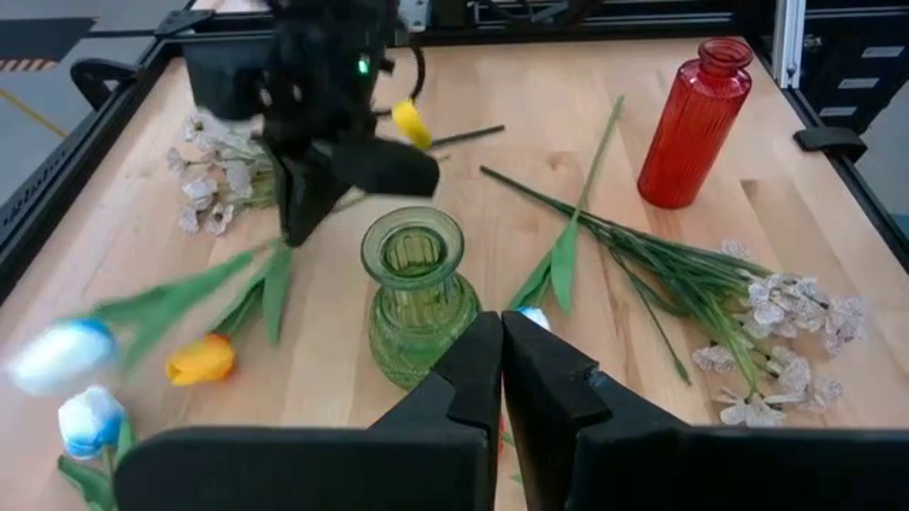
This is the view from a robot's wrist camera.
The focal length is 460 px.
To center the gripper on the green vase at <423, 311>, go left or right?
left
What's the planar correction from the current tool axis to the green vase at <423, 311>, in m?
left 0.029; down 0.054
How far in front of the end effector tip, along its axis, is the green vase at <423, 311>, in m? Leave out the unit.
0.124
